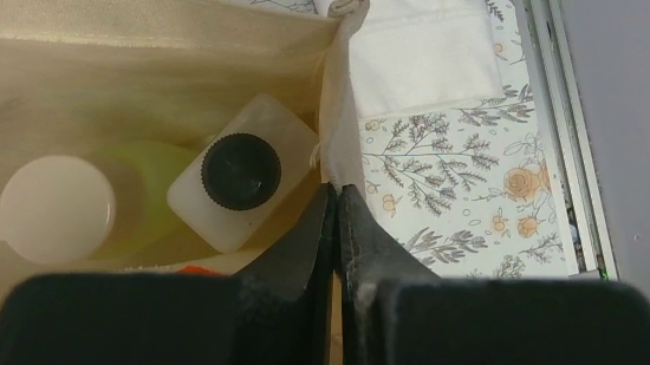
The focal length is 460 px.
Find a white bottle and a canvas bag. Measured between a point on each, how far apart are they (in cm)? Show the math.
White bottle: at (225, 195), depth ≈ 21.2 cm
Canvas bag: at (75, 69), depth ≈ 19.8 cm
Gap across the image ≈ 8.4 cm
Depth gap = 21.2 − 19.8 = 1.4 cm
Distance = √(gap across the image² + depth gap²) = √(8.4² + 1.4²) = 8.5 cm
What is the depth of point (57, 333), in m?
0.032
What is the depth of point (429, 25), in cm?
38.5
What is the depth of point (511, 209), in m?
0.409
